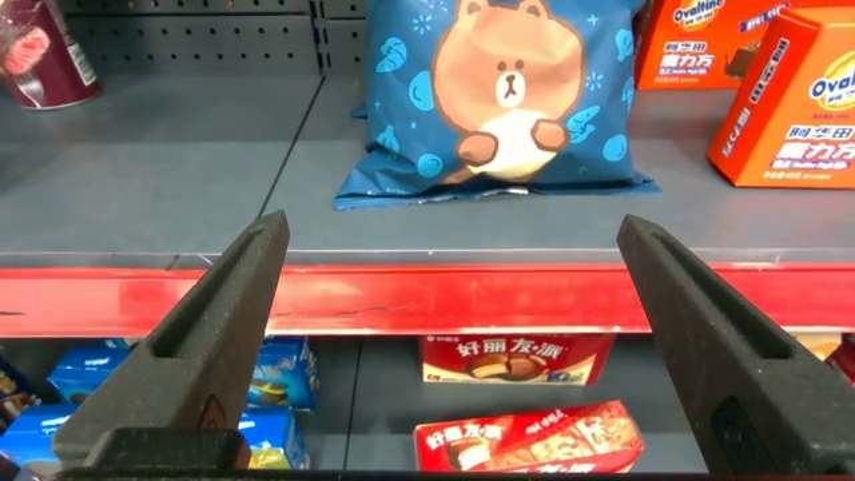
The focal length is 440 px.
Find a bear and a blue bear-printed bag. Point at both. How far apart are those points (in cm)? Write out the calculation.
Bear: at (509, 59), depth ≈ 23.1 cm
Blue bear-printed bag: at (502, 86), depth ≈ 23.5 cm
Offset across the image ≈ 1.3 cm
Depth offset = 23.5 − 23.1 = 0.4 cm
Total distance = √(offset across the image² + depth offset²) = √(1.3² + 0.4²) = 1.4 cm
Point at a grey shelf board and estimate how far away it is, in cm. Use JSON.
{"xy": [743, 225], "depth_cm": 25.1}
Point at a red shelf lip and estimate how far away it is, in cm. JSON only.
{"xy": [378, 299], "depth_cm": 24.1}
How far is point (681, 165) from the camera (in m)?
0.305
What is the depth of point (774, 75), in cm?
24.8
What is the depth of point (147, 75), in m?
0.456
